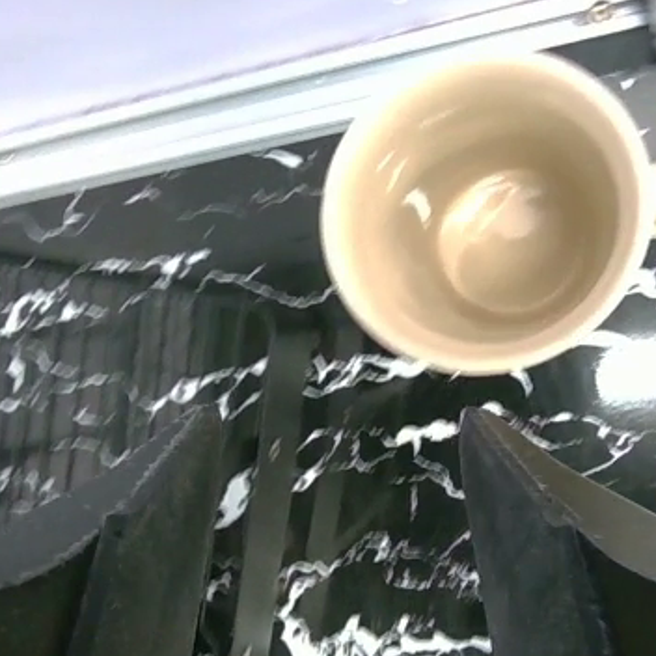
Measured at the fingertips, my distance to the cream-beige cup near 496,204 is 21.3 cm.
